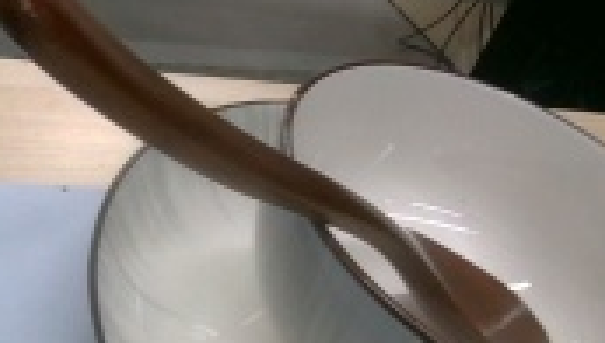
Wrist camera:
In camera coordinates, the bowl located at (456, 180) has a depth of 22 centimetres.
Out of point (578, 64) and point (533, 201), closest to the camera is point (533, 201).
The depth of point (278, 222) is 16 centimetres.
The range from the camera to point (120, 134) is 30 centimetres.
